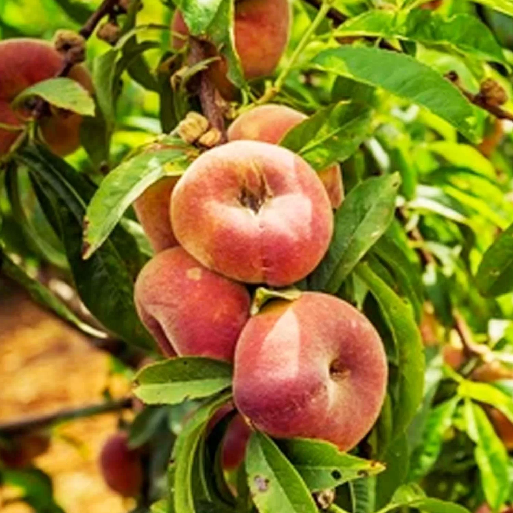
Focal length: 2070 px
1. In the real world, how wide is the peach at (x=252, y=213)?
6.4cm
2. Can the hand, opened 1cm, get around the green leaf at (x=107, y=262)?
no
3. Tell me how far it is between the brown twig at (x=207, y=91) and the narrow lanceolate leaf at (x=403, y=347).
14.0cm
